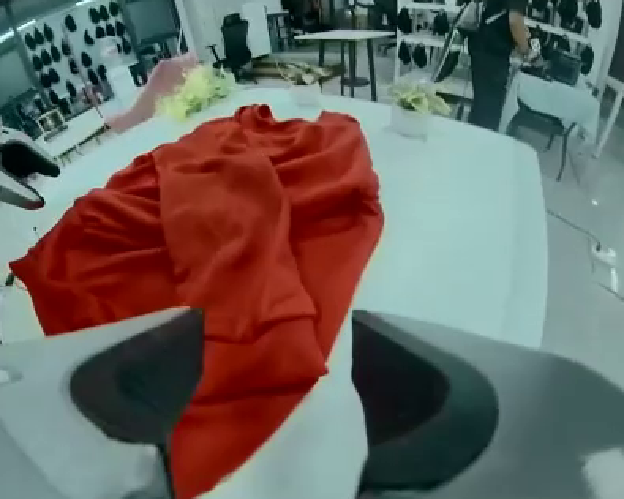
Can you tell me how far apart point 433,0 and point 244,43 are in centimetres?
270.1

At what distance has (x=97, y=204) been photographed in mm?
218

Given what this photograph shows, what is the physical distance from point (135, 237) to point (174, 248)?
7.1 centimetres

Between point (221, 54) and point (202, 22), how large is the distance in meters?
0.609

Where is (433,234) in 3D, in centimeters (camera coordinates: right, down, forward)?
(11.9, -1.1, 22.9)

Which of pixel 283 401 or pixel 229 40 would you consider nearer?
pixel 283 401

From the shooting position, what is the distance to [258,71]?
10.528 ft

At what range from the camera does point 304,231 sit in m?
0.221

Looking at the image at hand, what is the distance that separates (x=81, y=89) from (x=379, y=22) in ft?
15.426

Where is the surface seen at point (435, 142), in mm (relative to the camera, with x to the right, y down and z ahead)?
(190, -150, 323)

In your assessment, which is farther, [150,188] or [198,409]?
[150,188]

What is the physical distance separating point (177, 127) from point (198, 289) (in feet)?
1.426

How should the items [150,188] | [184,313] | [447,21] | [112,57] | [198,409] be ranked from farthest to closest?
[112,57] > [447,21] > [150,188] > [198,409] > [184,313]

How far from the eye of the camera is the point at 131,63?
2405mm

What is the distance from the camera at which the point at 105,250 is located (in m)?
0.207

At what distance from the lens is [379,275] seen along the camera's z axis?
207mm

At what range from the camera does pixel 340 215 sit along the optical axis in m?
0.225

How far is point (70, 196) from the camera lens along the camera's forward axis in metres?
0.298

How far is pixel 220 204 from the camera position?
211 millimetres

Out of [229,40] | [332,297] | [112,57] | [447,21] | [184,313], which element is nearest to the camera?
[184,313]

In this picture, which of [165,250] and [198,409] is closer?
[198,409]

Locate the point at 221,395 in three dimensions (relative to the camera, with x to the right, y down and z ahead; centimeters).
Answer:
(-5.2, 9.4, 13.8)

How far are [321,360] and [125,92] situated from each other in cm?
402.9
